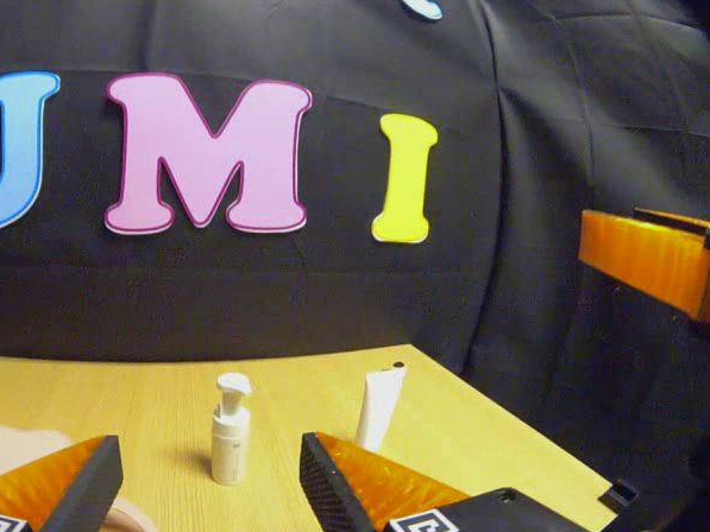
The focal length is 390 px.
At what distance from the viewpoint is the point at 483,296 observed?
41.25 inches

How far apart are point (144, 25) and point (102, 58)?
105mm

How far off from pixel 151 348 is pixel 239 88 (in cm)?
59.2

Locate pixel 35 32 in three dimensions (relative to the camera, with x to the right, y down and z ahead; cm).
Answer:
(-48.9, -47.9, 36.6)

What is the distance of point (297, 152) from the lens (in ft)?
2.238

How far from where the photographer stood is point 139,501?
0.333 m

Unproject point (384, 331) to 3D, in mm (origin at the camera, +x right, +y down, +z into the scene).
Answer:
(76, 174, 910)

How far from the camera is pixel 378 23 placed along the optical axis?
28.16 inches

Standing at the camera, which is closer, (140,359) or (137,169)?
(137,169)

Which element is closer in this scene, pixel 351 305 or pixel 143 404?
pixel 143 404

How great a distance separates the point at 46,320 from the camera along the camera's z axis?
542 mm

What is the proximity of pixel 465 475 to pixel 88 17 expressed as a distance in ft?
3.448

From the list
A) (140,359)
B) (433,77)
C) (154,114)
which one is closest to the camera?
(154,114)

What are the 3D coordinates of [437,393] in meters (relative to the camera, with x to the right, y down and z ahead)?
(0.185, 0.286, 0.741)

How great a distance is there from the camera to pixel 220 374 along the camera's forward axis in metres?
0.709

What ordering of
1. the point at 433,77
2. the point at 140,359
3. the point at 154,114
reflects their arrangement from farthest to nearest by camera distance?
the point at 433,77 → the point at 140,359 → the point at 154,114

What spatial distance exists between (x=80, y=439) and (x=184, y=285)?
0.365 m

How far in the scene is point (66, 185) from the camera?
0.481 metres

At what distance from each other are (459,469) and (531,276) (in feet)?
2.216

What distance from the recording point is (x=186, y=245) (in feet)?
2.045

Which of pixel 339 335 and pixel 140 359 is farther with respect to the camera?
pixel 339 335

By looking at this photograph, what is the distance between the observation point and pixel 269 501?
1.301 ft

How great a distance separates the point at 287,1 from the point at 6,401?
1027 mm
